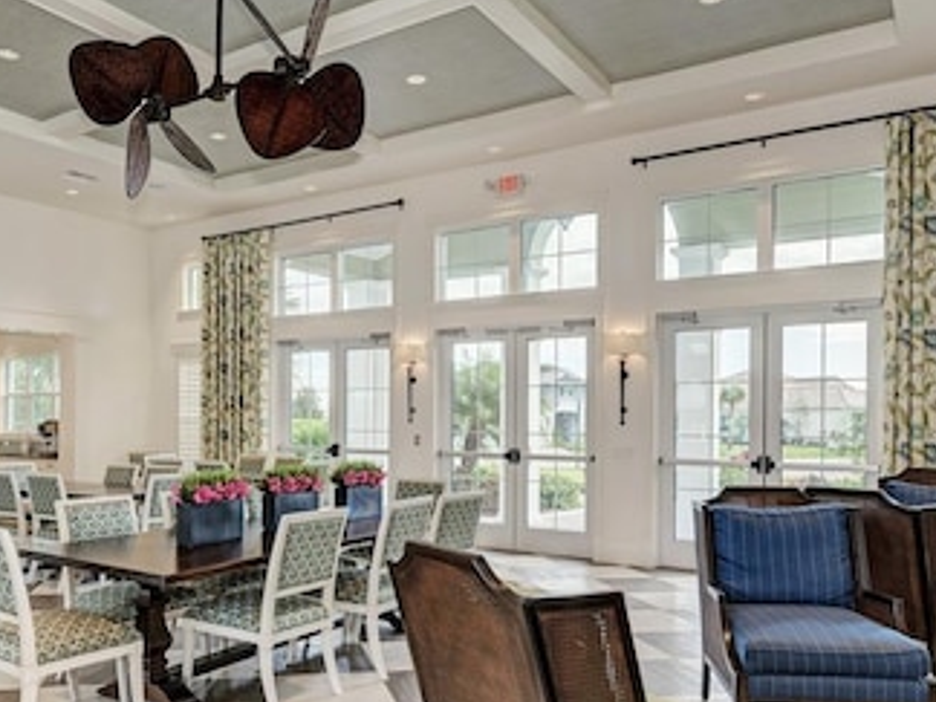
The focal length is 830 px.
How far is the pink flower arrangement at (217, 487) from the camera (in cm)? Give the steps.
Edge pixels: (174, 489), (250, 489)
True size ≈ 37.6 cm
Apparent size = 250 - 174 = 76 px
Distance = focal length * true size / apparent size = 830 * 37.6 / 76 = 410.6 cm
